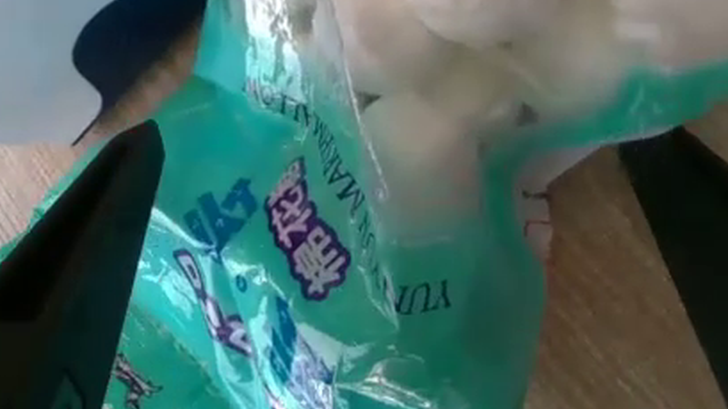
Depth ordering question: the spot at (157, 281) in front of the spot at (84, 283) relative to the camera? Write 1 for yes and 0 for no.

0

Is the spot at (32, 386) out past 130mm from the camera? Write 1 for yes and 0 for no.

0

Quick check: how far is the spot at (157, 281) from the spot at (68, 226)?

Approx. 48mm.

please estimate depth for the spot at (166, 274)

Approx. 129mm.

Is the camera more than 40mm away from the spot at (68, 226)? Write 1 for yes and 0 for no.

1

Less than 120mm between the lens and the spot at (723, 230)? Write 1 for yes and 0 for no.

1

